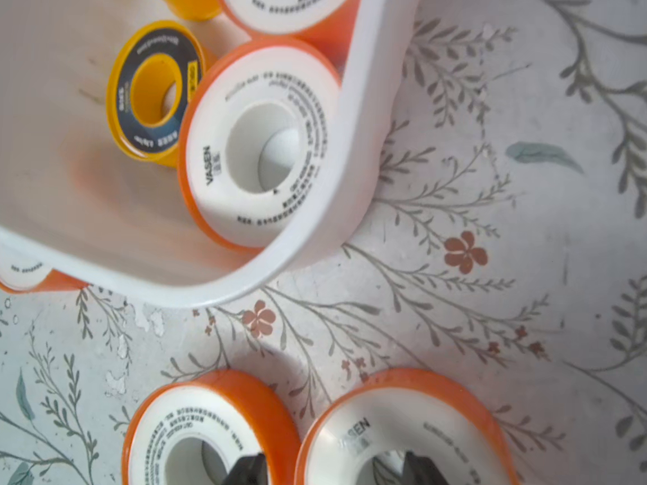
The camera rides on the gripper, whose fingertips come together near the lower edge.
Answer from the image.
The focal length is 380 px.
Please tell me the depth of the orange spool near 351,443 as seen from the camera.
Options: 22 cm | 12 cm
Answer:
12 cm
